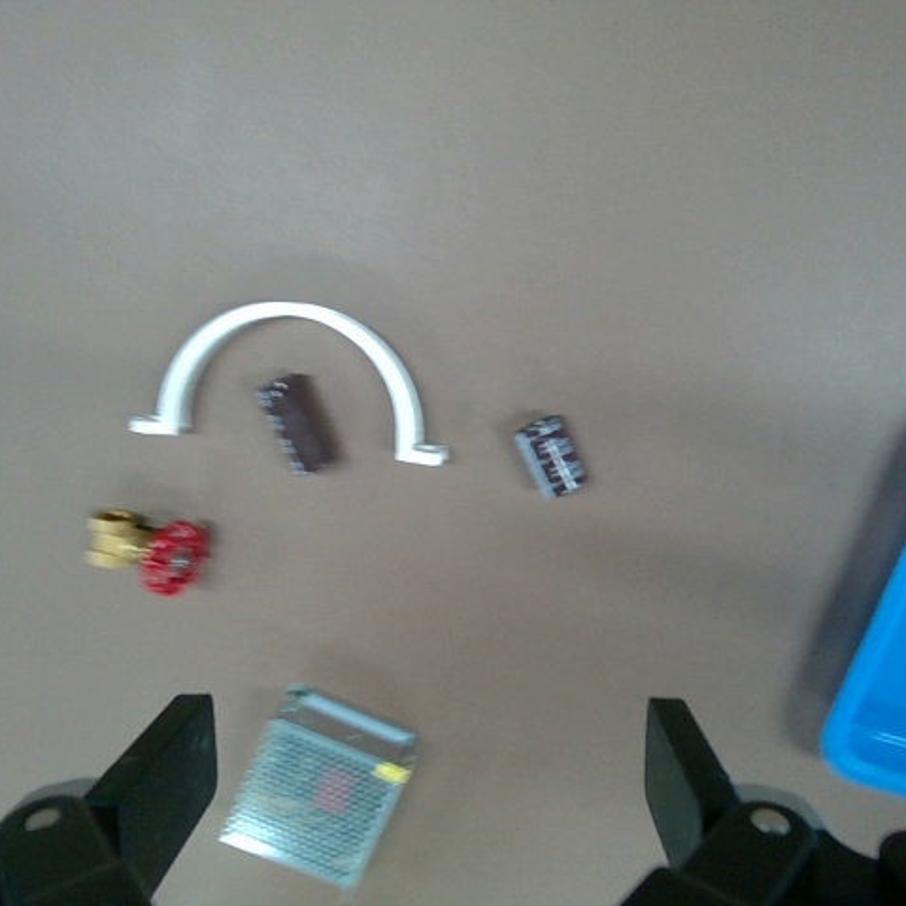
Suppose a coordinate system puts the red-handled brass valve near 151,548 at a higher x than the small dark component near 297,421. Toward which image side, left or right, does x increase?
Left.

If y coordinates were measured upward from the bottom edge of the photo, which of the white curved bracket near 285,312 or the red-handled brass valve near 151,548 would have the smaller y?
The red-handled brass valve.

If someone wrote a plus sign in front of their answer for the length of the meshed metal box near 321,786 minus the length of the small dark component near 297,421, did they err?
No.

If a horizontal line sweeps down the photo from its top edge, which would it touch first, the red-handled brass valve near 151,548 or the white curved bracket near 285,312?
The white curved bracket.

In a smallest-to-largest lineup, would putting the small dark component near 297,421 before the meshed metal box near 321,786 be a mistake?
No.

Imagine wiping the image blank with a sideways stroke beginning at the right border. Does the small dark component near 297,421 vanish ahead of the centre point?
No.

